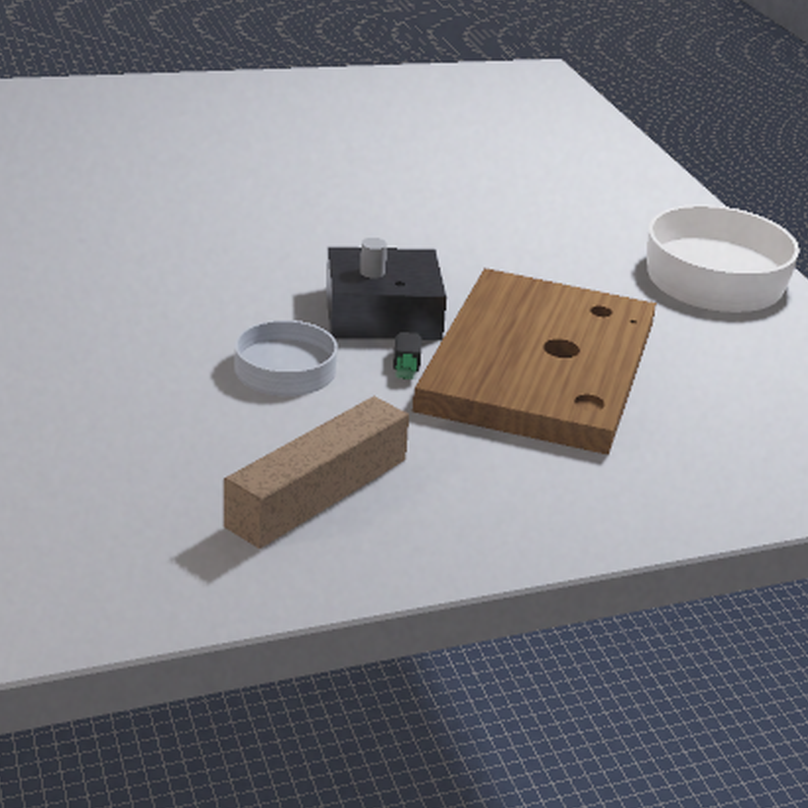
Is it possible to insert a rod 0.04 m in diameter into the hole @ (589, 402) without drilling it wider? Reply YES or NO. NO.
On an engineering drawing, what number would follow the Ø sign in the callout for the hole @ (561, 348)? Around 0.02 m.
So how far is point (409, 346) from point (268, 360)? Around 0.08 m.
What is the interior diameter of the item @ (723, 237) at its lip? Around 0.10 m.
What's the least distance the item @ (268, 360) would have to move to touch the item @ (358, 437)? Around 0.06 m.
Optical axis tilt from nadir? Around 57 deg.
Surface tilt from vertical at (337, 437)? Around 90 deg.
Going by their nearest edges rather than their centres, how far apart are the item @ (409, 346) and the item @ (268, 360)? Around 0.03 m.
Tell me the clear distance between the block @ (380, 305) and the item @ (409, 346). Around 0.01 m.
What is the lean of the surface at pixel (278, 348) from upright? Around 88 deg.
